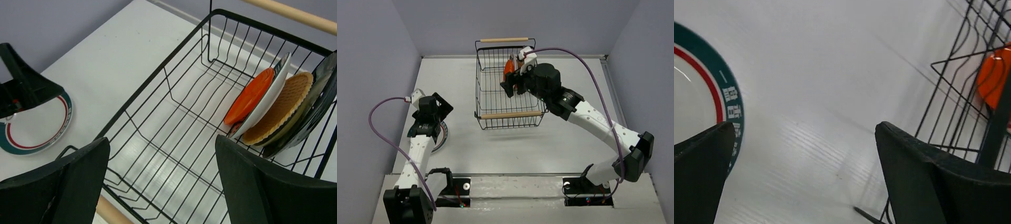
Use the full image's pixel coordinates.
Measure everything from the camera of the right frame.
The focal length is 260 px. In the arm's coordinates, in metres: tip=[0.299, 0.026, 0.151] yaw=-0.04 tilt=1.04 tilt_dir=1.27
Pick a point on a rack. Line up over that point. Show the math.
Rack: pixel (971, 69)
Spot straight below the gripper: (757, 126)
Gap right in the image ≈ 0.352 m
Gap up in the image ≈ 0.091 m
Image right, in the arm's axes = (cos(yaw), sin(yaw)) = (cos(-0.04), sin(-0.04)) = (0.999, -0.040)
Image up, in the arm's axes = (-sin(yaw), cos(yaw)) = (0.040, 0.999)
Move = gap right × image right + gap up × image up = 0.352 × (0.999, -0.040) + 0.091 × (0.040, 0.999) = (0.355, 0.077) m
Target = tip + move = (0.299, 0.026) + (0.355, 0.077) = (0.654, 0.103) m
Length of the move = √(0.355² + 0.077²) = 0.363 m
Lined up before moving (within 0.02 m)? 0.363 ≥ 0.02, so no
